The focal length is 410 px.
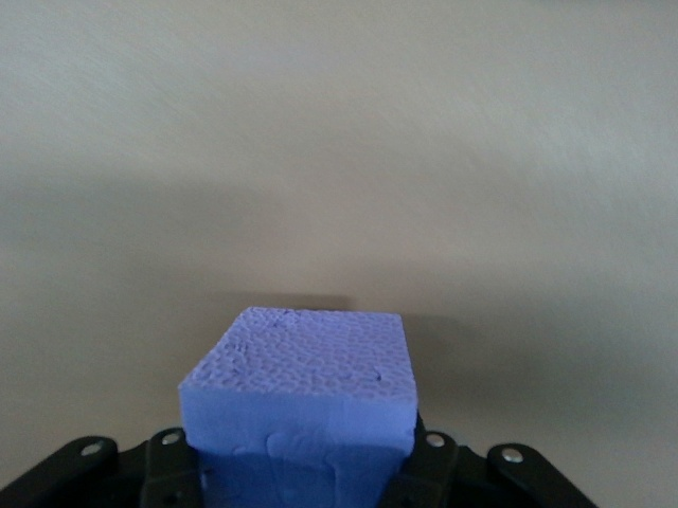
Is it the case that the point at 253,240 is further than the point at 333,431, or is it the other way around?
the point at 253,240

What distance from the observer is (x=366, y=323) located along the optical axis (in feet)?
0.454

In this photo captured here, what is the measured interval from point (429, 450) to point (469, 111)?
0.455ft

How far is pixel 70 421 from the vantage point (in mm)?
196

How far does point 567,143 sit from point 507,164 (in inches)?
1.12

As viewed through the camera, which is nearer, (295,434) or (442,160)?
(295,434)

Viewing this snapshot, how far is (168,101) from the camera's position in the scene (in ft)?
0.566

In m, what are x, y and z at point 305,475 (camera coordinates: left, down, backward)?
(0.009, 0.053, -0.100)

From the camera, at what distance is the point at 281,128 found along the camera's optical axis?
176mm

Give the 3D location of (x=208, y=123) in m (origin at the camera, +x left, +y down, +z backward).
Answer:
(0.057, -0.058, -0.175)

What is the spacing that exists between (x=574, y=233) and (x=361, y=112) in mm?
113

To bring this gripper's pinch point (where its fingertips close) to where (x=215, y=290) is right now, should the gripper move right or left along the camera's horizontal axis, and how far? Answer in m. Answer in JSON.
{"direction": "left", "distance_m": 0.048}

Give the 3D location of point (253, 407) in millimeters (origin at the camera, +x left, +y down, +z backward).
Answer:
(21, 35, -95)

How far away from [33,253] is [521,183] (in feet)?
0.725

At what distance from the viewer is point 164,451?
107 mm

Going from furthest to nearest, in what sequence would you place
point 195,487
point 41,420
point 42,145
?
1. point 41,420
2. point 42,145
3. point 195,487

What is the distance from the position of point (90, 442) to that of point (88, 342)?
9.8cm

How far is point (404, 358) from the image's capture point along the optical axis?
4.56 inches

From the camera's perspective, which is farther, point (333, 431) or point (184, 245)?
point (184, 245)

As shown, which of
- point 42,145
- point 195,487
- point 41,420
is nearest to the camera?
point 195,487

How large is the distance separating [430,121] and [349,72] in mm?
41

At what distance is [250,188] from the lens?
180 millimetres

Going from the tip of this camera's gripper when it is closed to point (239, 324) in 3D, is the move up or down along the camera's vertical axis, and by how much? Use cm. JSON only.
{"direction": "up", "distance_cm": 4.1}

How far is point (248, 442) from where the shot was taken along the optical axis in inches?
3.86

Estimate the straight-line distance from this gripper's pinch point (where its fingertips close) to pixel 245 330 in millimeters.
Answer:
59

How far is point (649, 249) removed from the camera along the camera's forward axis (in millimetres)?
193

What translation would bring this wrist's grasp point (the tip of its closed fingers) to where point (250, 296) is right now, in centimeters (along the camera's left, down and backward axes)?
(3.2, -4.5, -2.5)
